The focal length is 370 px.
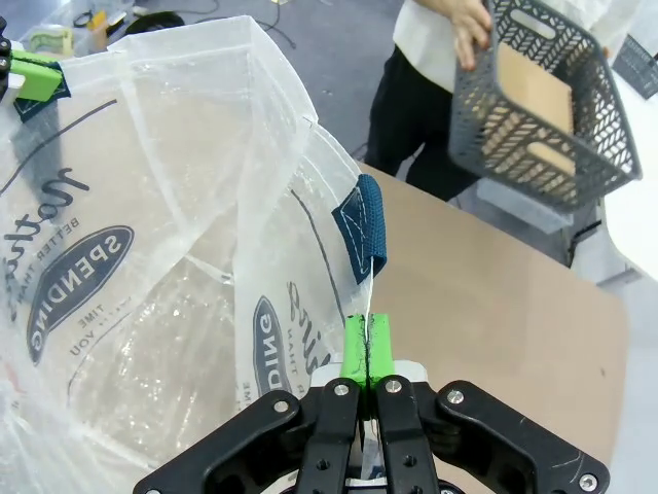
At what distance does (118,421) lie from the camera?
30.9cm

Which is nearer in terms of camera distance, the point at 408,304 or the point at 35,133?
the point at 35,133

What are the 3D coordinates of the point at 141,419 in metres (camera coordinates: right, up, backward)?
(-0.194, -0.166, -0.318)

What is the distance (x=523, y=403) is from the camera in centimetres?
42.7

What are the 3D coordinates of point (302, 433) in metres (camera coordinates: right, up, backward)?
(-0.008, -0.049, -0.094)

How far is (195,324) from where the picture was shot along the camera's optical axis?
1.197ft

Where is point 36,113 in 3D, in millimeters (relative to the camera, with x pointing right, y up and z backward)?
(-187, 89, -170)

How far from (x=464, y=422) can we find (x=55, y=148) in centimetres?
27.5

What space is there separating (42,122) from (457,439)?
0.899 feet

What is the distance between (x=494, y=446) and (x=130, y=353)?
0.359 m

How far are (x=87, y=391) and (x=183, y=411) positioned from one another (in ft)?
0.343

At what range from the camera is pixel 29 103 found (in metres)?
0.160

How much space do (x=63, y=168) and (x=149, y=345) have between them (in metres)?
0.202

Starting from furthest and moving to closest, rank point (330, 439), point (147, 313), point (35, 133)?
point (147, 313), point (35, 133), point (330, 439)

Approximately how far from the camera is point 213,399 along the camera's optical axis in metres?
0.346

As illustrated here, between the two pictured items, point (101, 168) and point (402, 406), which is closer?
point (402, 406)

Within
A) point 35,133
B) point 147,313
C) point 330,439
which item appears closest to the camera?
point 330,439

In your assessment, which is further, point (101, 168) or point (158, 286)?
point (158, 286)

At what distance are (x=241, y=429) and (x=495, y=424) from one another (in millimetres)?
65

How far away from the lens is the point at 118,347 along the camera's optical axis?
0.330m

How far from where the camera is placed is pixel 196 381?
0.347 meters

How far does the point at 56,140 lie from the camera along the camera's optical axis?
0.194 meters

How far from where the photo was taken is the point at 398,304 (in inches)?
17.32
